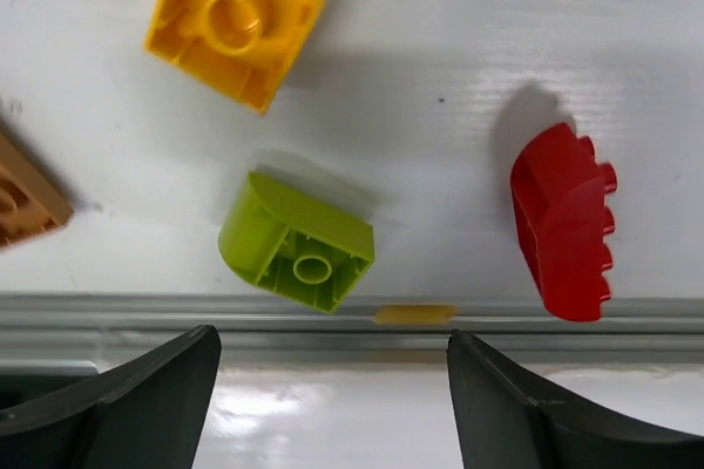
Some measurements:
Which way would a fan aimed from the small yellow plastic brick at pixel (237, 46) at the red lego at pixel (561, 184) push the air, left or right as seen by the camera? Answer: Right
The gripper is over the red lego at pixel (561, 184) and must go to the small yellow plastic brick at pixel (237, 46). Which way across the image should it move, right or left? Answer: Left
